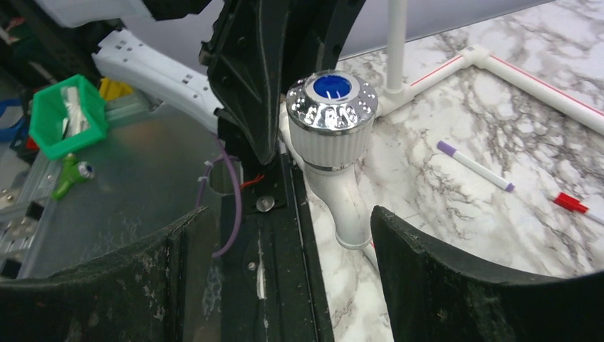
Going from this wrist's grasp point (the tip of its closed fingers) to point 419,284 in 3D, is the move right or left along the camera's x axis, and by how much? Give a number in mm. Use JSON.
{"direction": "right", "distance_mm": 38}

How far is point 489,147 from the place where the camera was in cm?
47.3

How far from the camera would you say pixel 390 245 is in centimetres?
11.4

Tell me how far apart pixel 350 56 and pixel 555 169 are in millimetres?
450

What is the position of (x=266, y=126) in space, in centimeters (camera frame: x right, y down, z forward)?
(-2.2, -2.8, 18.4)

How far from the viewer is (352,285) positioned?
0.403 meters

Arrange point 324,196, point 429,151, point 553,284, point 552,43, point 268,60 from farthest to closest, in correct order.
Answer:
1. point 552,43
2. point 429,151
3. point 268,60
4. point 324,196
5. point 553,284

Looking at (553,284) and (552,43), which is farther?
(552,43)

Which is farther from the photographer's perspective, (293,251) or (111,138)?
(111,138)

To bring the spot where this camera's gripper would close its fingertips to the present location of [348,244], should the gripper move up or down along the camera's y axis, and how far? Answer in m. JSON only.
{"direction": "down", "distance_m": 0.018}

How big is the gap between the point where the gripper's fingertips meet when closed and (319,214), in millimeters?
328

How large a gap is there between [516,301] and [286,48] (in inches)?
7.98

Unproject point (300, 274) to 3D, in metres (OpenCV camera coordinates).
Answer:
(-0.004, 0.141, 0.427)

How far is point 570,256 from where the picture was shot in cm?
36.6

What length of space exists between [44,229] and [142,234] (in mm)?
223

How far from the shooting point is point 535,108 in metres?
0.493

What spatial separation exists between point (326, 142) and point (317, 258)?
0.340 m

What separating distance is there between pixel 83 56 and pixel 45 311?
0.475 meters

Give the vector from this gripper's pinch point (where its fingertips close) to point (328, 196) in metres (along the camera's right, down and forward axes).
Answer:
(0.018, -0.007, 0.004)

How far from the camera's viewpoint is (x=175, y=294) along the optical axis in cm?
10.2

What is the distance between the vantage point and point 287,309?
405 millimetres

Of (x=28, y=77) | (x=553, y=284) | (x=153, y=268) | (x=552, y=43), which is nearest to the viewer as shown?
(x=553, y=284)

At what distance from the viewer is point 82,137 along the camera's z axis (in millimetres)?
653

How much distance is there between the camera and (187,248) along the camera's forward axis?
112 mm

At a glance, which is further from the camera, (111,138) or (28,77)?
(28,77)

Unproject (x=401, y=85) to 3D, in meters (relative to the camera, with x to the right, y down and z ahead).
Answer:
(0.163, -0.145, 0.514)

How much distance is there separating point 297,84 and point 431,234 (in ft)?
1.178
